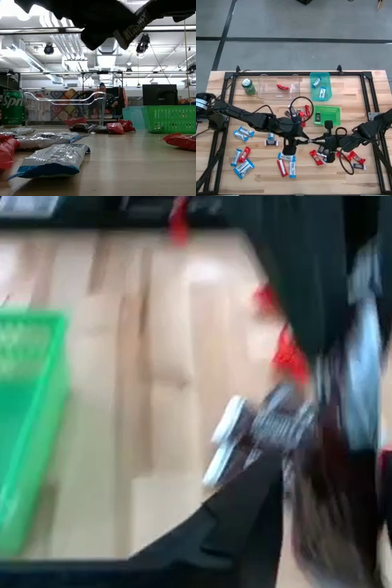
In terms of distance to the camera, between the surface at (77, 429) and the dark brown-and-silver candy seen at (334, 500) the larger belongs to the surface at (77, 429).
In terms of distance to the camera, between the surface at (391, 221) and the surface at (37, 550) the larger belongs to the surface at (37, 550).
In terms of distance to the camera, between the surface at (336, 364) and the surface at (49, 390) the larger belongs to the surface at (49, 390).
